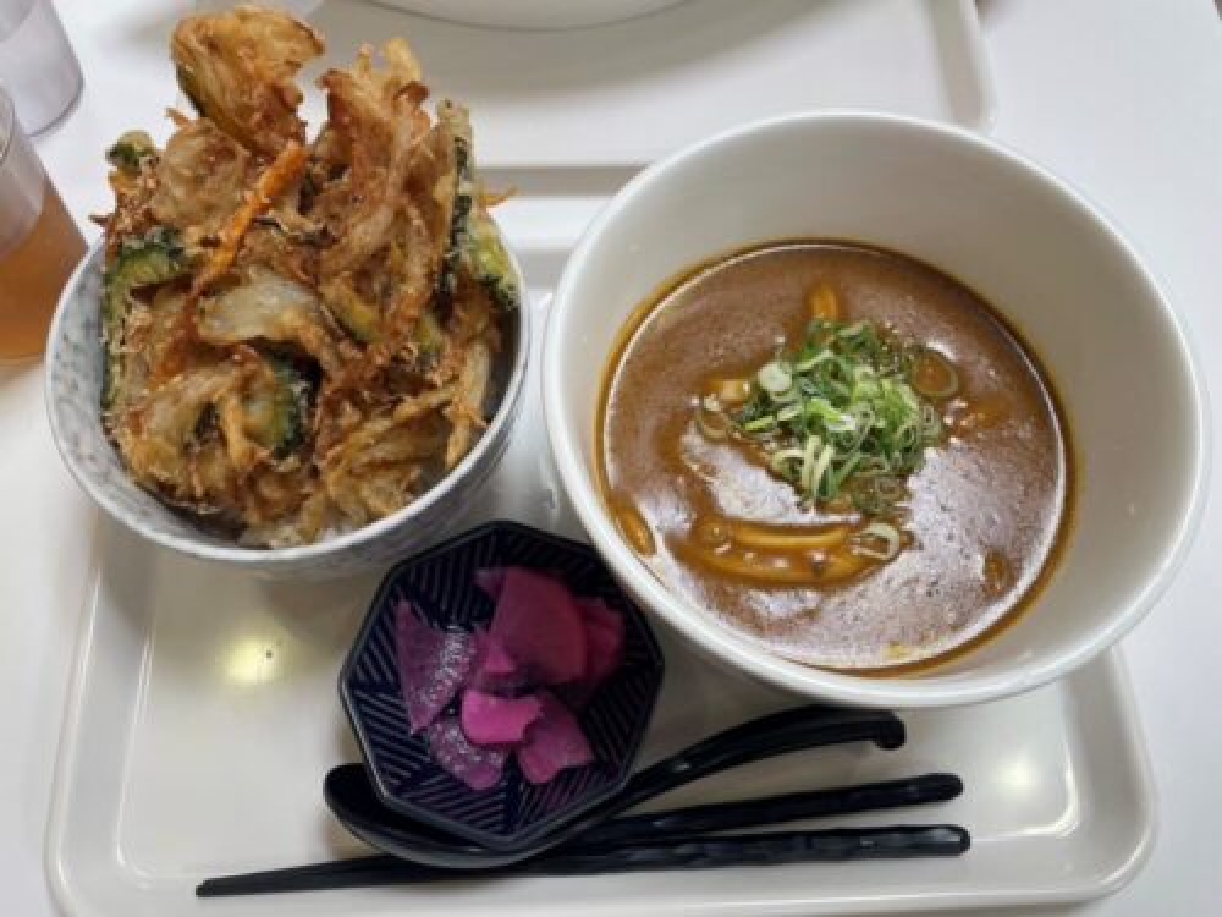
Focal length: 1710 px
Question: For a 50 cm opening, is the white ceramic bowl at pixel 993,260 narrow enough? Answer yes or no.
Answer: yes

Question: How wide do my fingers need to spread to hold the small black dish, in cm? Tell me briefly.
Answer: Width-wise, the small black dish comes in at 9.1 cm.

Question: Jaw opening for the pickled red radish at pixel 428,666, in cm? Answer in a sentence.
Answer: A grasp on the pickled red radish at pixel 428,666 requires a jaw opening of about 2.1 cm.

Question: Compute the real length of the black chopsticks at pixel 673,839. I need it in cm. Answer in a sentence.
Answer: In real life, the black chopsticks at pixel 673,839 are about 21.6 cm long.

Question: Estimate the camera's range to the white ceramic bowl at pixel 993,260. I need it in cm. Answer in a sentence.
Answer: Measured from the camera, the white ceramic bowl at pixel 993,260 is 50.4 cm away.

